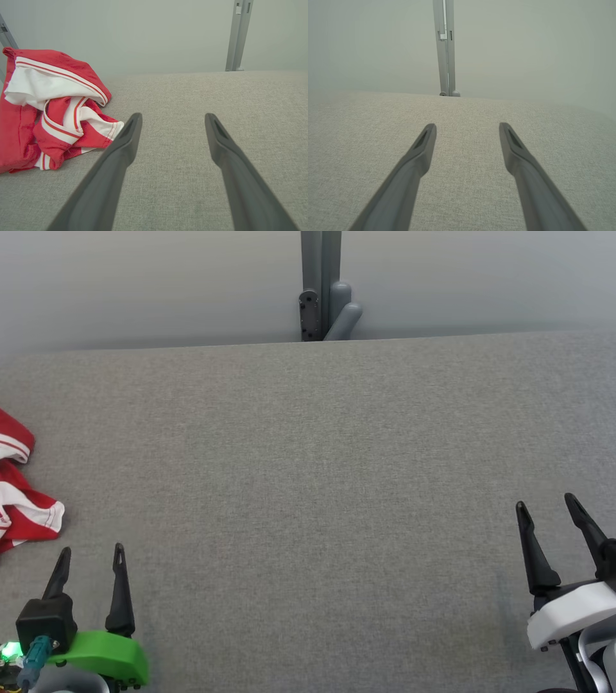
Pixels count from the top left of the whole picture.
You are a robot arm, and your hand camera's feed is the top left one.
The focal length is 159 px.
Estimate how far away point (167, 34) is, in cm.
60.5
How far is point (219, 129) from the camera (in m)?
0.093
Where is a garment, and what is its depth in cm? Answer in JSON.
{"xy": [43, 111], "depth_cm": 21.4}
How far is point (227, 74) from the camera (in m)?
0.364
